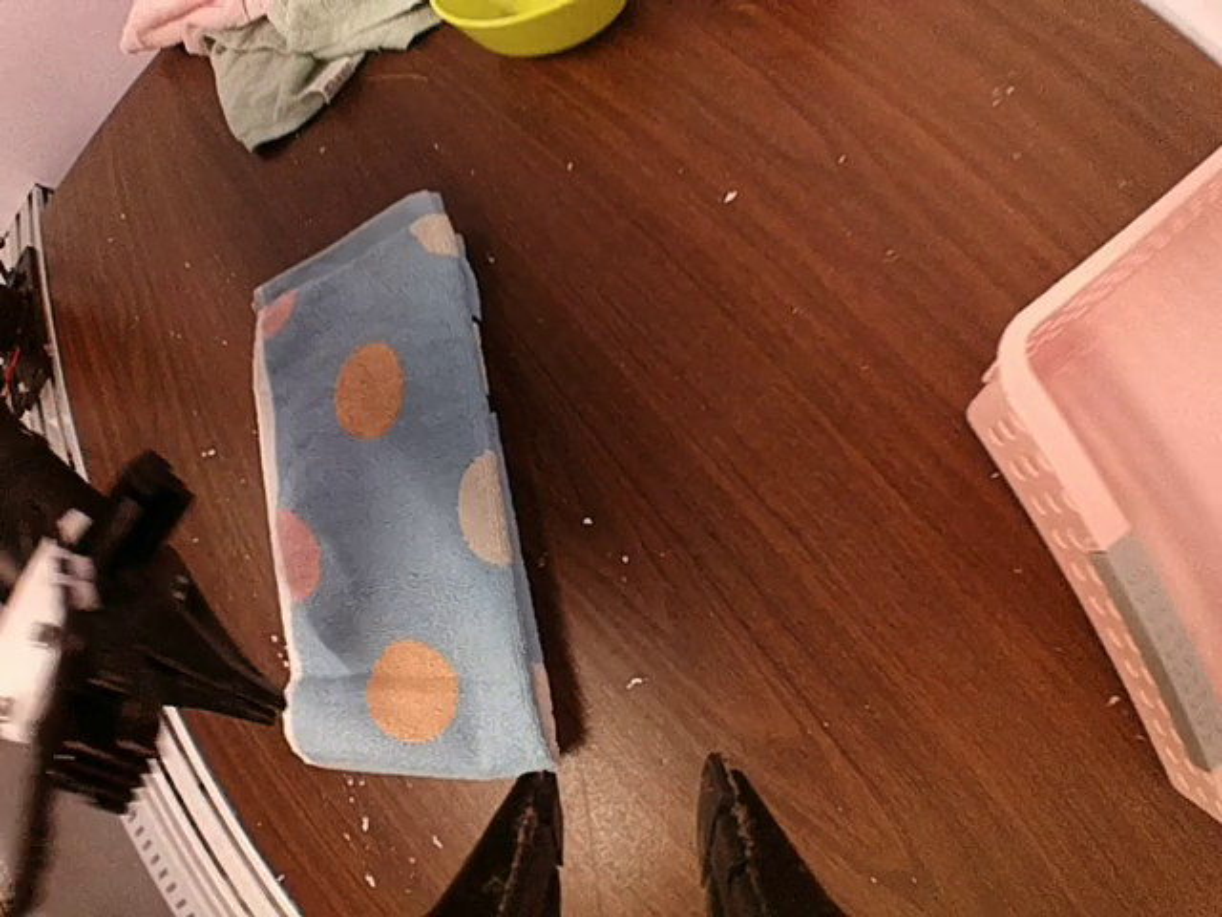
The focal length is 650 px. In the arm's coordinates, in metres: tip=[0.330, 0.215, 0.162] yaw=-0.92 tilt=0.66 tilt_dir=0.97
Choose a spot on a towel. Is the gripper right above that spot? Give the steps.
Towel: pixel (417, 679)
Going straight down, the gripper lands at: (723, 675)
Error right in the image ≈ -0.126 m
Error up in the image ≈ -0.004 m
Image right, in the arm's axes = (cos(yaw), sin(yaw)) = (cos(-0.92), sin(-0.92)) = (0.606, -0.796)
Image up, in the arm's axes = (-sin(yaw), cos(yaw)) = (0.796, 0.606)
Move = error right * image right + error up * image up = -0.126 * (0.606, -0.796) + (-0.004) * (0.796, 0.606) = (-0.080, 0.098) m
Goal = tip + move = (0.330, 0.215) + (-0.080, 0.098) = (0.250, 0.313) m
Distance to move = sqrt((-0.080)^2 + 0.098^2) = 0.127 m
Lined up (within 0.02 m)? 0.127 >= 0.02, so no
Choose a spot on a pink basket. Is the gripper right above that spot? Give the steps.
Pink basket: pixel (1096, 411)
Going straight down, the gripper lands at: (723, 675)
Error right in the image ≈ 0.157 m
Error up in the image ≈ 0.091 m
Image right, in the arm's axes = (cos(yaw), sin(yaw)) = (cos(-0.92), sin(-0.92)) = (0.606, -0.796)
Image up, in the arm's axes = (-sin(yaw), cos(yaw)) = (0.796, 0.606)
Move = error right * image right + error up * image up = 0.157 * (0.606, -0.796) + 0.091 * (0.796, 0.606) = (0.168, -0.070) m
Goal = tip + move = (0.330, 0.215) + (0.168, -0.070) = (0.498, 0.145) m
Distance to move = sqrt(0.168^2 + (-0.070)^2) = 0.182 m
Lined up (within 0.02 m)? 0.182 >= 0.02, so no
